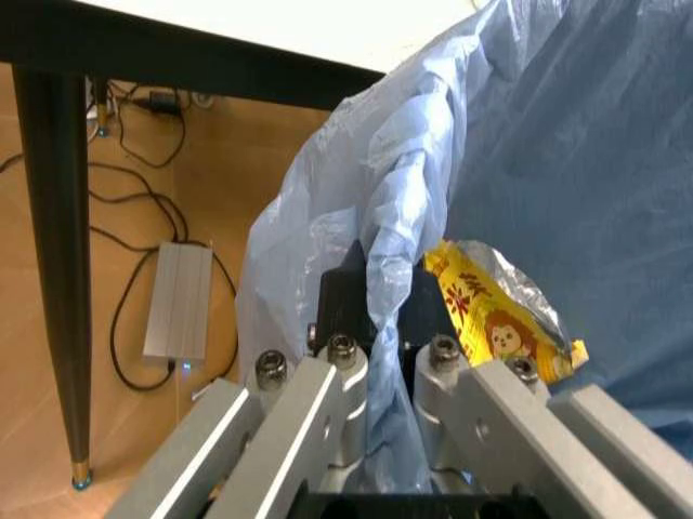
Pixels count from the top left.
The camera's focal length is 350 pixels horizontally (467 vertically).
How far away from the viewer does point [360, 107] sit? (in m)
About 0.132m
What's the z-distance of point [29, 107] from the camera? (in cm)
About 29.3cm
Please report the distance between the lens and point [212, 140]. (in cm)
About 126.5cm
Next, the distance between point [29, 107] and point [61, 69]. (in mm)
About 114mm
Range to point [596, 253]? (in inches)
About 7.6in
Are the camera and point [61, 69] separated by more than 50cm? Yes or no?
No
